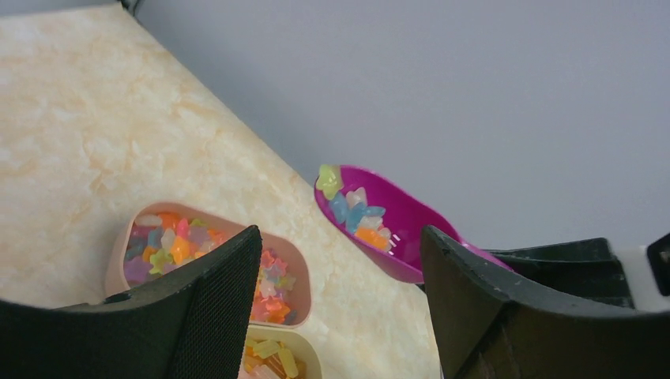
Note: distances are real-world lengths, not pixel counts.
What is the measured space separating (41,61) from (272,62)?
0.281m

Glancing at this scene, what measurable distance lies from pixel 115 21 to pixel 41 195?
277mm

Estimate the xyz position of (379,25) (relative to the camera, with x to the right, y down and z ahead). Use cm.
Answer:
(5.4, -22.9, 47.4)

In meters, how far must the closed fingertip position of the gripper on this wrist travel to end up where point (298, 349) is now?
0.235

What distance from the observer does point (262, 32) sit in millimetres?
506

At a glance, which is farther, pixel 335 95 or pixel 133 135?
pixel 335 95

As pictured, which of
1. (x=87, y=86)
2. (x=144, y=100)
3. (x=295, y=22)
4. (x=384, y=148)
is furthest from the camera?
(x=384, y=148)

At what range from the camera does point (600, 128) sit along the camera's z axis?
49.3cm

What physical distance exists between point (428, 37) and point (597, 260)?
1.132ft

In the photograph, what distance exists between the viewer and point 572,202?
566 mm

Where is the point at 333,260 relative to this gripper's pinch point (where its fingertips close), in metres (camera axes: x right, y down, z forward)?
(-0.010, 0.085, 0.351)

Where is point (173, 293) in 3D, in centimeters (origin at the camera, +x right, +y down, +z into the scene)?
(-3.7, 2.3, 7.6)

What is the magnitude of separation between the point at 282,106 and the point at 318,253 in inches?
9.80

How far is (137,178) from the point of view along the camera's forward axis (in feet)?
1.112

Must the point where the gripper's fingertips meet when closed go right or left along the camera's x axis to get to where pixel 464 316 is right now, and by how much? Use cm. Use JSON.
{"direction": "right", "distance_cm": 3.5}

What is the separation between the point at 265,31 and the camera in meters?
0.504

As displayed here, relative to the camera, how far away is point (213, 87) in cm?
56.0

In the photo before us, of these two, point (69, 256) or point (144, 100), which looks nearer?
point (69, 256)

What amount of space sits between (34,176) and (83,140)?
2.31 inches

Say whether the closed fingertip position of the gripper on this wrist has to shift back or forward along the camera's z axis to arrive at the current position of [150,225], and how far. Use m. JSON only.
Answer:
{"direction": "forward", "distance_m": 0.134}

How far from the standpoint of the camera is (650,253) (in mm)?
264

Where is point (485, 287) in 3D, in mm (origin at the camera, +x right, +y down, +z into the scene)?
(36, 24, 84)

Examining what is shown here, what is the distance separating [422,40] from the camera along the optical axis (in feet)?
1.560

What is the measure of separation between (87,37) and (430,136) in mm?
473

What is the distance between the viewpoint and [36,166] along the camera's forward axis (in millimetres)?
279

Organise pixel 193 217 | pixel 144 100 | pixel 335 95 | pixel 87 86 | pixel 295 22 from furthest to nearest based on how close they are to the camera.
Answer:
pixel 335 95 → pixel 295 22 → pixel 144 100 → pixel 87 86 → pixel 193 217

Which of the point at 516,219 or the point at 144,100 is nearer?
the point at 144,100
